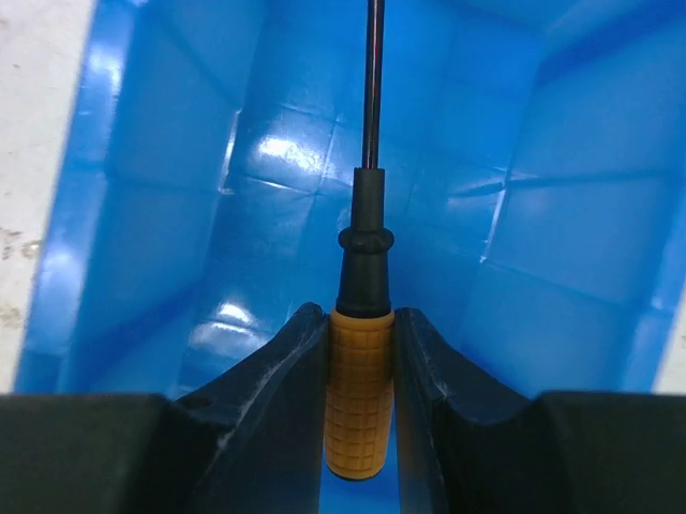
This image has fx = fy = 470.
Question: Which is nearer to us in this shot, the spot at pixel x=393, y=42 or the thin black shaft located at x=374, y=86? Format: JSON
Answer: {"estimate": "thin black shaft located at x=374, y=86"}

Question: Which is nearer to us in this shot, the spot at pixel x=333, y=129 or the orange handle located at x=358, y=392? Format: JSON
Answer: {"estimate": "orange handle located at x=358, y=392"}

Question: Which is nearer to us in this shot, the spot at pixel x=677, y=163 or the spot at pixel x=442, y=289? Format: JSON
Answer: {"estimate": "spot at pixel x=677, y=163"}

